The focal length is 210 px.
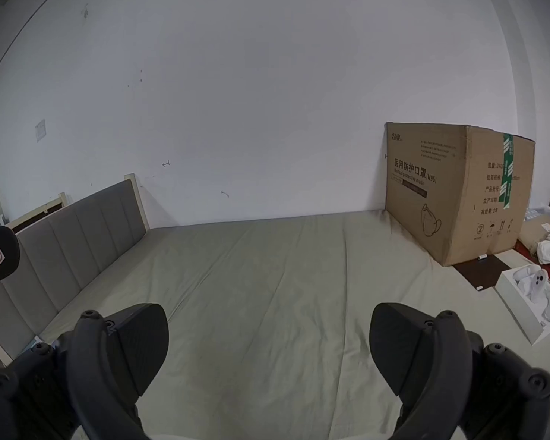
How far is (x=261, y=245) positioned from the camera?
916mm

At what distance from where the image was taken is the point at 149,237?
111.8cm

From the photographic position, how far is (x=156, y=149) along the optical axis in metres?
1.067

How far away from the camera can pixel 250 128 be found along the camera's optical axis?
101.8cm

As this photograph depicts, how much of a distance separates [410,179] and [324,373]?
86.0cm

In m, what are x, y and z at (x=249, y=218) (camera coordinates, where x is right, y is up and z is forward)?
(-0.145, 0.009, 1.218)

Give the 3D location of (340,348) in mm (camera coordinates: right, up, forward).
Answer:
(154, -302, 426)

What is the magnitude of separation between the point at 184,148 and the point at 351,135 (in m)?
0.911

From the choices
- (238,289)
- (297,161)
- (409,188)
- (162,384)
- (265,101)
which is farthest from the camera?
(297,161)

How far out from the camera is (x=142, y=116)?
0.985m

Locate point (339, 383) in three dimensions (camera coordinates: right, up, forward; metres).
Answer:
(0.136, -0.339, 0.344)

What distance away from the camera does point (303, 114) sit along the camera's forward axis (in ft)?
3.210

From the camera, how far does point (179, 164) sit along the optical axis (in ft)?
3.616

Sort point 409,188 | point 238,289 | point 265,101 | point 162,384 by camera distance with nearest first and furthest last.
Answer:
point 162,384 → point 238,289 → point 409,188 → point 265,101

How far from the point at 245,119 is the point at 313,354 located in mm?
1034

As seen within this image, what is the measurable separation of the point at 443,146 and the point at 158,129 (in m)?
1.364

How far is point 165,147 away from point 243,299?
0.957 metres

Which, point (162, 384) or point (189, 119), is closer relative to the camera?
point (162, 384)

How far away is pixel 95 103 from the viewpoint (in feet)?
3.027

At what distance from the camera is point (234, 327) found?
20.39 inches

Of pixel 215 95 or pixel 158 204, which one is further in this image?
pixel 158 204

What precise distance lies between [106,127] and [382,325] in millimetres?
1601

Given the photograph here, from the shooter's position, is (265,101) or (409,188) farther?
(265,101)
